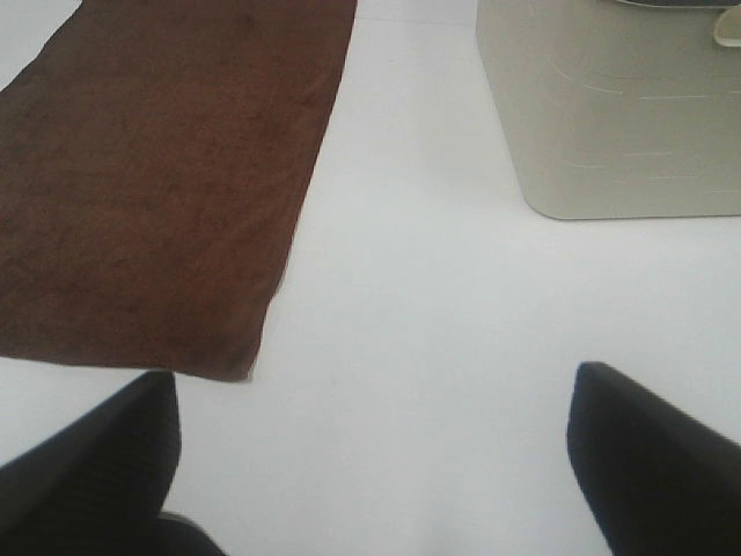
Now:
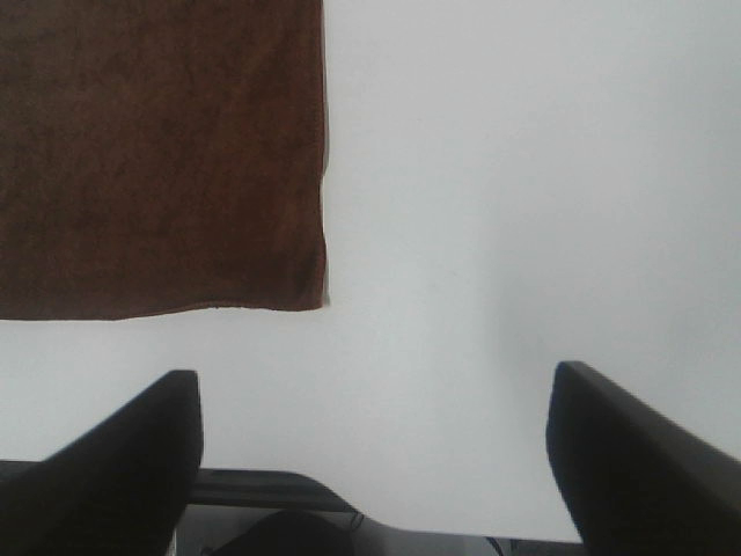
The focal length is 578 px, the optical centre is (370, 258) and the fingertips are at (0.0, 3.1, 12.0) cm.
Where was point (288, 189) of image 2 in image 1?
[244, 299]
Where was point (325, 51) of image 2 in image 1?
[297, 229]
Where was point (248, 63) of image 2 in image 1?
[242, 222]
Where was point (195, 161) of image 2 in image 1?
[179, 270]
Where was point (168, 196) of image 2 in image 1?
[149, 287]
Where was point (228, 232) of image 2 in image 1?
[188, 318]
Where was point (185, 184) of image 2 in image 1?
[166, 282]
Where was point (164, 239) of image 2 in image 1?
[133, 314]
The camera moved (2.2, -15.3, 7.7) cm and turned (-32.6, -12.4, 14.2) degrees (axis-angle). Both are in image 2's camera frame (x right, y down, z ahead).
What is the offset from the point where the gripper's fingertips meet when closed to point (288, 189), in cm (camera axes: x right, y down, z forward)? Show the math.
Same point in image 1: (244, 299)
Lens distortion: small
Without the rotation = (244, 299) rotated by (32.6, 12.4, -14.2) degrees = (337, -32)
Disparity in y = -32 − 189 = -221 px
Pixels from centre = -32 − 258 = -290 px
Depth = (focal length × move down − pixels from centre × move ahead) ÷ disparity = (578 × (-15.3) − (-290) × 7.7) ÷ (-221) = (-8843.4 − (-2233)) ÷ (-221) = -6610.4 ÷ (-221) = 29.9 cm
Right of the camera = (x − centre x) × depth ÷ focal length = (288 − 370) × 29.9 ÷ 578 = -4.2 cm
Down from the camera = (y − centre y) × depth ÷ focal length = (189 − 258) × 29.9 ÷ 578 = -3.6 cm
From the fingertips = (right, down, depth) − fingertips = (-4.2, -3.6, 29.9) − (0.0, 3.1, 12.0) = (-4.2, -6.7, 17.9) cm
Between the fingers? no
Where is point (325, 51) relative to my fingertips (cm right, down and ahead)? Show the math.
Same point in image 1: (297, 229)
Lens distortion: small
Without the rotation = (297, 229) rotated by (32.6, 12.4, -14.2) degrees = (369, -142)
Disparity in y = -142 − 51 = -193 px
Pixels from centre = -142 − 258 = -400 px
Depth = (focal length × move down − pixels from centre × move ahead) ÷ disparity = (578 × (-15.3) − (-400) × 7.7) ÷ (-193) = (-8843.4 − (-3080)) ÷ (-193) = -5763.4 ÷ (-193) = 29.9 cm
Right of the camera = (x − centre x) × depth ÷ focal length = (325 − 370) × 29.9 ÷ 578 = -2.3 cm
Down from the camera = (y − centre y) × depth ÷ focal length = (51 − 258) × 29.9 ÷ 578 = -10.7 cm
From the fingertips = (right, down, depth) − fingertips = (-2.3, -10.7, 29.9) − (0.0, 3.1, 12.0) = (-2.3, -13.8, 17.9) cm
Between the fingers? no
